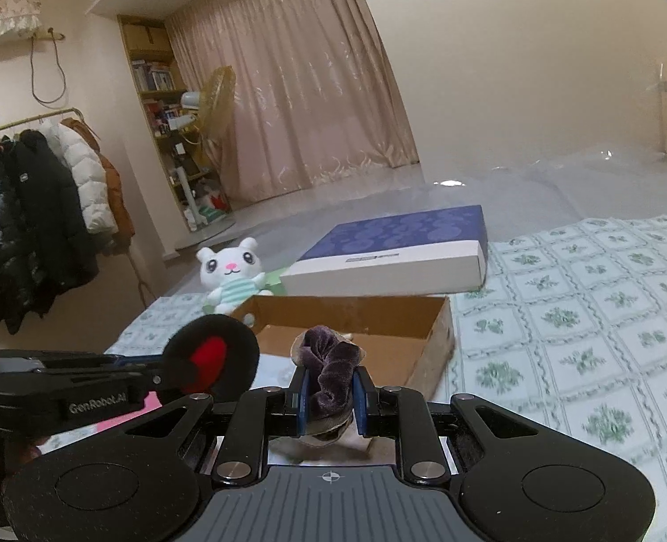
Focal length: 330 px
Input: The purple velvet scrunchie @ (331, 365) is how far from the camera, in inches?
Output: About 5.3 inches
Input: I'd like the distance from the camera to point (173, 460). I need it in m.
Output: About 0.053 metres
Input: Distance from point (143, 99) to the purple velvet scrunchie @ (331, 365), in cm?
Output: About 234.0 centimetres
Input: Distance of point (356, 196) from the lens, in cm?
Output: About 144.7 centimetres
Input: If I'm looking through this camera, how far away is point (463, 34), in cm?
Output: About 96.3 centimetres
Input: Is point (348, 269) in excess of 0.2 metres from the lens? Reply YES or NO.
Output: YES
